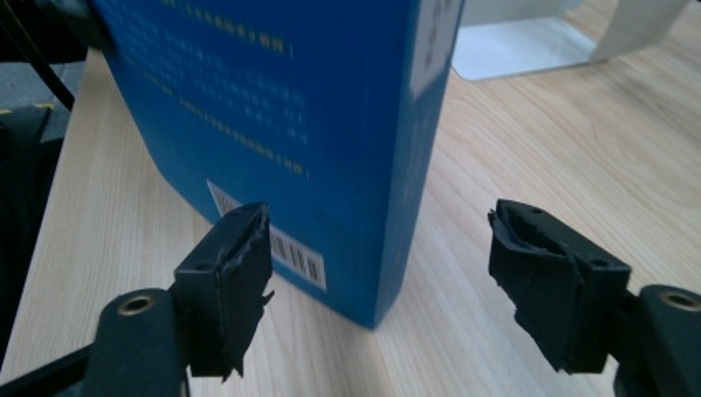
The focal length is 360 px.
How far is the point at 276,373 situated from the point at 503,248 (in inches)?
4.39

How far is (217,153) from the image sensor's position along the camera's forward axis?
0.150m

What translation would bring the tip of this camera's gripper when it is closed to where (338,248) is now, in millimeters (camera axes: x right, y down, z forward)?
(-13, 12, 21)

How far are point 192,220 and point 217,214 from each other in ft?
0.081

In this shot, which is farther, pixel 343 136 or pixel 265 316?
pixel 265 316

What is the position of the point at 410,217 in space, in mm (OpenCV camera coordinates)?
(22, 7, 131)

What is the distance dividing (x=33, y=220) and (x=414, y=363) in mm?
300

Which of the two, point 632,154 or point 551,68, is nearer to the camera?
point 632,154

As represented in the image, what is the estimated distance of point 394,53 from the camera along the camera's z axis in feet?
0.245

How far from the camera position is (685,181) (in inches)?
8.48

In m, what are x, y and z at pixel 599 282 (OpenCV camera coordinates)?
(0.047, 0.016, 0.067)

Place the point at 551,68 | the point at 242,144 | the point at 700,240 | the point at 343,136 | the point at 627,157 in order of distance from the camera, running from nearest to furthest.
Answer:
the point at 343,136 < the point at 242,144 < the point at 700,240 < the point at 627,157 < the point at 551,68

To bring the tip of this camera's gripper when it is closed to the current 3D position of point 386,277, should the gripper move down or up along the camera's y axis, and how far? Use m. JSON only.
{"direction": "down", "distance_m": 0.023}

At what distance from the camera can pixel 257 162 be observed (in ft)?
0.434

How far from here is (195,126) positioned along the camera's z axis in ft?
0.485

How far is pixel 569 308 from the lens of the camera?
2.82 inches

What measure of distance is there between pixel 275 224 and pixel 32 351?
12.3 centimetres

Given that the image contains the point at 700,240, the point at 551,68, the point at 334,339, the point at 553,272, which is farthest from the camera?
the point at 551,68

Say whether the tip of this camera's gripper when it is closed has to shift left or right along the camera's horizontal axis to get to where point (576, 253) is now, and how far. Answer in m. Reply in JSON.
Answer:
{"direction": "right", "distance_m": 0.036}

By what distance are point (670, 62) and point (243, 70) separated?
1.192 feet

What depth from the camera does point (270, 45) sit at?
0.093 m

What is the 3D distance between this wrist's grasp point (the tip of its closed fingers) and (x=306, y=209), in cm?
3.0

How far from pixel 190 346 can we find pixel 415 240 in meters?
0.140

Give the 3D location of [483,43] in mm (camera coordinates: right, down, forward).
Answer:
(120, -139, 321)

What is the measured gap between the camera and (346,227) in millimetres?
122

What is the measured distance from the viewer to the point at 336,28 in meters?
0.079

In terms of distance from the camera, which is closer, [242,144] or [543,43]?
[242,144]
